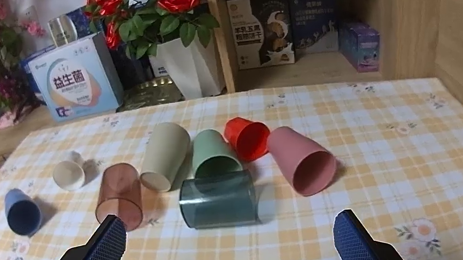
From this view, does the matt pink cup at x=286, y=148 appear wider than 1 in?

Yes.

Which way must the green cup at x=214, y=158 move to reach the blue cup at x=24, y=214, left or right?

Left.

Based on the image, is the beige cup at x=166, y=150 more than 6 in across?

No.

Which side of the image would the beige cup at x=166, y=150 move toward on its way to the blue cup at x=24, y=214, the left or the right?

Left.

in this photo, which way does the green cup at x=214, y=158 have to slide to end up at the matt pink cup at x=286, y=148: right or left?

Right.

